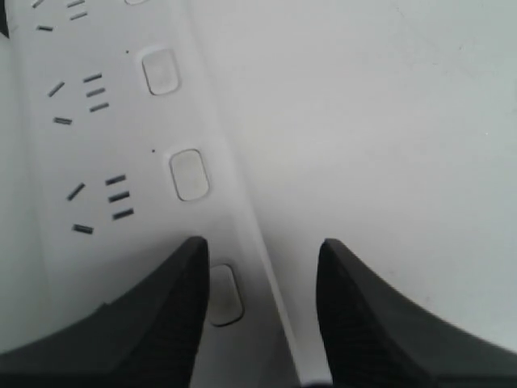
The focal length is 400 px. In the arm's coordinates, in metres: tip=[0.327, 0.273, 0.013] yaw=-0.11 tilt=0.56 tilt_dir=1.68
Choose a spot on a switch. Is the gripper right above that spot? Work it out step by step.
Switch: pixel (224, 295)
Spot straight below the gripper: (263, 289)
Error right in the image ~ -0.012 m
Error up in the image ~ -0.002 m
Image right, in the arm's axes = (cos(yaw), sin(yaw)) = (cos(-0.11), sin(-0.11)) = (0.994, -0.110)
Image up, in the arm's axes = (-sin(yaw), cos(yaw)) = (0.110, 0.994)
Move = error right * image right + error up * image up = -0.012 * (0.994, -0.110) + (-0.002) * (0.110, 0.994) = (-0.012, -0.001) m
Goal = tip + move = (0.327, 0.273) + (-0.012, -0.001) = (0.315, 0.272) m
Length of the move = sqrt((-0.012)**2 + (-0.001)**2) = 0.012 m
Lined up (within 0.02 m)? 0.012 < 0.02, so yes
